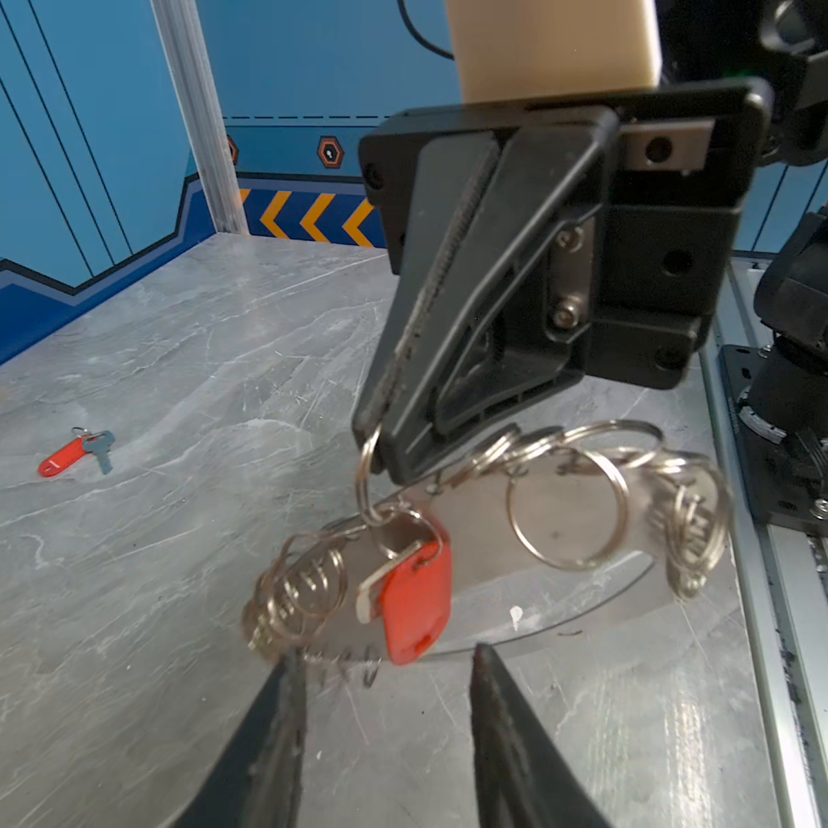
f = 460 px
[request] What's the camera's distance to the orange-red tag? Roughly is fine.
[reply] 11 cm.
